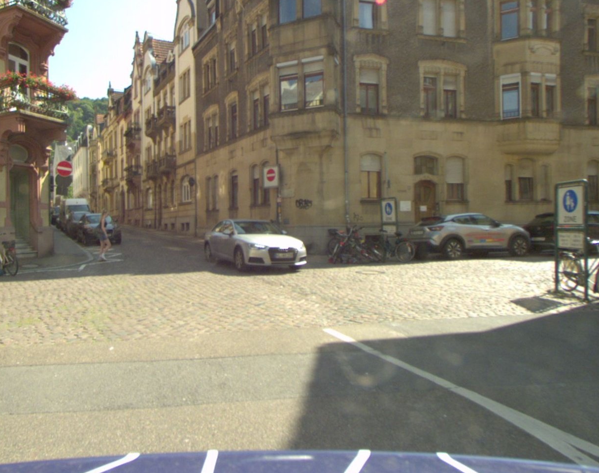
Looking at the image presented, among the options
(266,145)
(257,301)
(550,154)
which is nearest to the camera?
(257,301)

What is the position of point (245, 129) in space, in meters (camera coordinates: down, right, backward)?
(-5.15, -2.77, -21.33)

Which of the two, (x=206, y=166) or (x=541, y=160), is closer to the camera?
(x=541, y=160)

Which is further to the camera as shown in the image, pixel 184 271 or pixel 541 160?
pixel 541 160

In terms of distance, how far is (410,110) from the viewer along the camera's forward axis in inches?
760

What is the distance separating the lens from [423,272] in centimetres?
1351

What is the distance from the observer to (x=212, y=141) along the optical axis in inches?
1010

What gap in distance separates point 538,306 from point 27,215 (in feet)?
49.4

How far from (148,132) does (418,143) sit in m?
22.8

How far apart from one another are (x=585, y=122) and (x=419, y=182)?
9143 millimetres

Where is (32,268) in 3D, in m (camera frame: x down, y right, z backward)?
(1.06, -8.57, -12.99)

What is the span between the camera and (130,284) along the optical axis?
406 inches

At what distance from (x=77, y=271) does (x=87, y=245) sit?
26.2 feet

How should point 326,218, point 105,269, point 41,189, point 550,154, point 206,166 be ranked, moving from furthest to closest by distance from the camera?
point 206,166, point 550,154, point 326,218, point 41,189, point 105,269

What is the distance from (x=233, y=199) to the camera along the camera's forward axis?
75.8 feet

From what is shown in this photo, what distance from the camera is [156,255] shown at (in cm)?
1712

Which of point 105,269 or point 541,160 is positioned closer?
point 105,269

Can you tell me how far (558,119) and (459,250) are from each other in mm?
9595

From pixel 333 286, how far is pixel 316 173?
7.78 m

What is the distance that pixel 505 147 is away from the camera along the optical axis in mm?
21135

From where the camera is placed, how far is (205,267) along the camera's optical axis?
13.9 metres

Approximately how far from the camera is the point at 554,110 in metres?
21.5

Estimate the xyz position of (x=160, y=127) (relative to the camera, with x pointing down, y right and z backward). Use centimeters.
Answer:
(-803, -1038, -3136)
